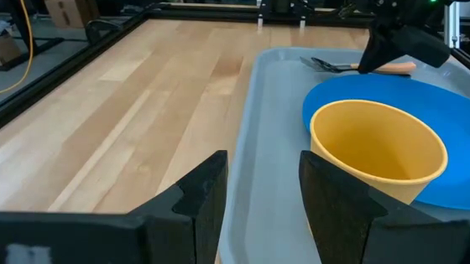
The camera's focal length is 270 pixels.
Aiming the tool tip at the plate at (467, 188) without moving forward requires 21 centimetres to the right and 10 centimetres down.
Looking down the gripper's axis, the fingertips are behind the cup by 9 centimetres.
The cup lies to the gripper's right.
The camera is separated from the plate by 26 centimetres.
